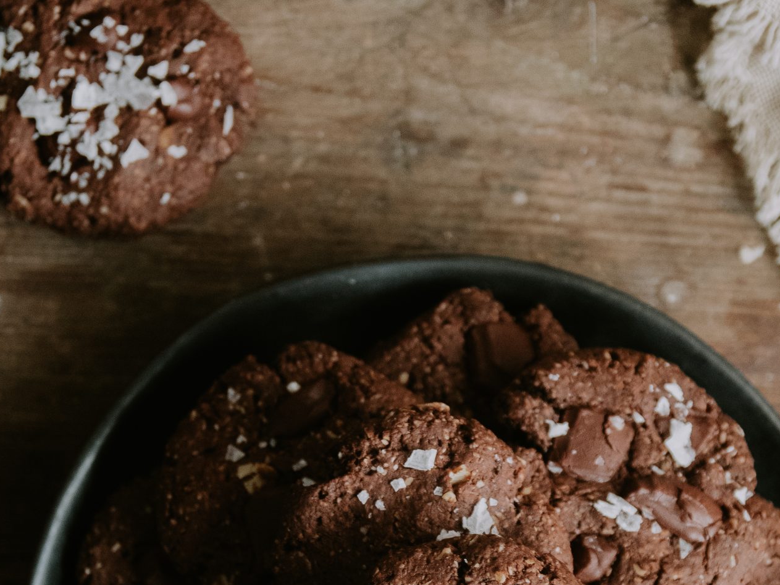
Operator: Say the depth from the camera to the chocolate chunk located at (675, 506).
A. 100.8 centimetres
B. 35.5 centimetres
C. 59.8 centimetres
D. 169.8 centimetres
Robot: B
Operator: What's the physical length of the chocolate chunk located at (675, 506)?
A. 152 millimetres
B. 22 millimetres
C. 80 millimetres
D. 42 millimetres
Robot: B
